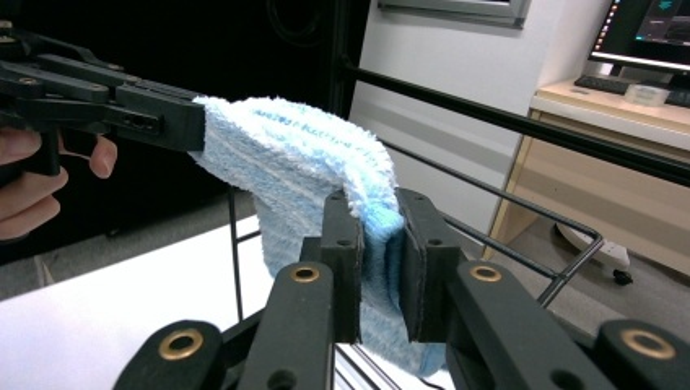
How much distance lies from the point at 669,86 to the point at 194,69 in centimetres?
173.5

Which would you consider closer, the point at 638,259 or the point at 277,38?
the point at 277,38

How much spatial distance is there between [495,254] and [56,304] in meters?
1.531

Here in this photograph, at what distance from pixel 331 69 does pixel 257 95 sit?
32.0 cm

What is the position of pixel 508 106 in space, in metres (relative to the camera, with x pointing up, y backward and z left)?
(0.313, -1.250, -0.583)

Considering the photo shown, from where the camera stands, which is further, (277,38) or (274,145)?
(277,38)

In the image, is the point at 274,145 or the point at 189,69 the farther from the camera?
the point at 189,69

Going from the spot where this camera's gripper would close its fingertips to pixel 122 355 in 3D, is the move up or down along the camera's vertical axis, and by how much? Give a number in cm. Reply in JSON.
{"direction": "down", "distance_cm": 16.8}

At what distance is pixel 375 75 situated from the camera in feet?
4.248

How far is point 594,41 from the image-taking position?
1.370 metres

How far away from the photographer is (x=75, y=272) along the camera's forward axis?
1257 mm

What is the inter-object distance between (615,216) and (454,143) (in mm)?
608

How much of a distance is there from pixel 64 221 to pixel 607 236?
189.5 cm

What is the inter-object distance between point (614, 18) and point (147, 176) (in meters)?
1.883

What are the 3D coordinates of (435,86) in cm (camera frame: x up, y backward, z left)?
(44.0, -144.1, -37.1)

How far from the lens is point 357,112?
1844 millimetres

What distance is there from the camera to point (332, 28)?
133.7 cm

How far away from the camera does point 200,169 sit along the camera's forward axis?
5.023 feet

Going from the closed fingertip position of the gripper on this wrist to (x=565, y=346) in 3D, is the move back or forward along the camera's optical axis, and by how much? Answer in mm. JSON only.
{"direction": "back", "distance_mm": 69}

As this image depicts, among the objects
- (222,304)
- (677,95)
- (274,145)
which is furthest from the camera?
(677,95)

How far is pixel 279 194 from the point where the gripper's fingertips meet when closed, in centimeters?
4.7

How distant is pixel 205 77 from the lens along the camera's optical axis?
1.282 meters

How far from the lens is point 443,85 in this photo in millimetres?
1411

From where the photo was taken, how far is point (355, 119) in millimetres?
1866

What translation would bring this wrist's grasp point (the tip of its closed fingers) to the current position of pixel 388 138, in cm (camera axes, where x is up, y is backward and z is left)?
(28.0, -162.7, -20.6)

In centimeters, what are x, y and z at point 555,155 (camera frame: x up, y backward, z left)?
(13.9, -123.7, -74.4)

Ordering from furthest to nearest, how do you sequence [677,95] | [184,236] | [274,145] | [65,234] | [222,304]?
[184,236] > [65,234] > [677,95] > [222,304] > [274,145]
